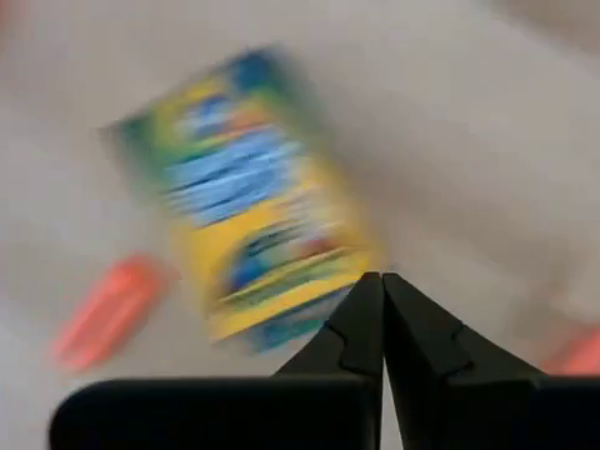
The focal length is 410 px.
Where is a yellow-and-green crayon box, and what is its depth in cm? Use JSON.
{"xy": [221, 143], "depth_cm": 15.5}
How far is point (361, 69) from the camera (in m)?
0.173
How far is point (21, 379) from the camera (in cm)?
20.3
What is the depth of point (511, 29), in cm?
16.7
